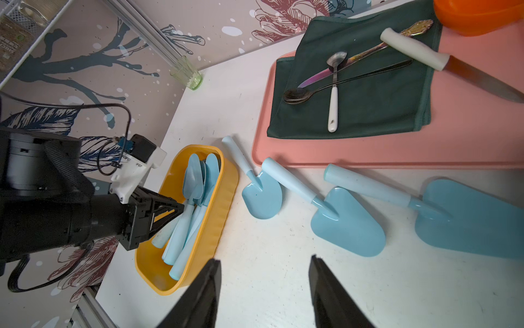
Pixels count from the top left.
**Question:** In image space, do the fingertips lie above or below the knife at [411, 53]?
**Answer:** In the frame, the fingertips are below the knife at [411, 53].

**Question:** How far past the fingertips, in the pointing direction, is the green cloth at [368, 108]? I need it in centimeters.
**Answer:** The green cloth at [368, 108] is 23.5 centimeters ahead.

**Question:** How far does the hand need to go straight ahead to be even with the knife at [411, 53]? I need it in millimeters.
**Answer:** That'd be 258 millimeters.

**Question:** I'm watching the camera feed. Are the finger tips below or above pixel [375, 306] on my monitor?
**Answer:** The finger tips appear above pixel [375, 306] in the frame.

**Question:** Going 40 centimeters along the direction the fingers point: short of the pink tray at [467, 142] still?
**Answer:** No.

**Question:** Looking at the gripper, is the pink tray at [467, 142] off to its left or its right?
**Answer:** Right.

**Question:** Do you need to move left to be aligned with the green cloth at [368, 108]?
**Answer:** No.

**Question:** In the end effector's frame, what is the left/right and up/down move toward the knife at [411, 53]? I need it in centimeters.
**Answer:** Shift 22.3 centimeters right and 10.1 centimeters up.

